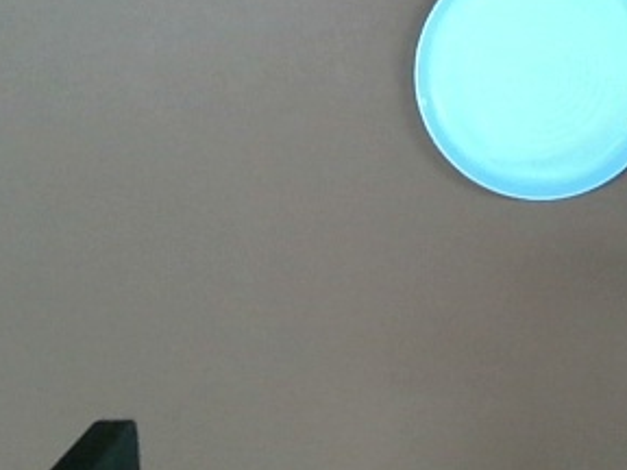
| the spot at pixel column 621, row 20 z-depth (centimetres) | 58.2 |
| the spot at pixel column 562, row 92 distance from viewpoint (centimetres) | 60.4 |
| more distant: the spot at pixel column 521, row 5 or the spot at pixel column 62, row 279 | spot at pixel column 62, row 279 |
| depth reading for the spot at pixel column 162, row 55 (centimetres) | 65.8 |
| distance between the spot at pixel column 597, row 373 and the spot at pixel column 621, row 20 (centimetres) | 27.4 |
| the spot at pixel column 408, row 394 distance from viewpoint (centimetres) | 68.2 |
| the spot at pixel column 597, row 373 z distance from camera (centimetres) | 65.1 |
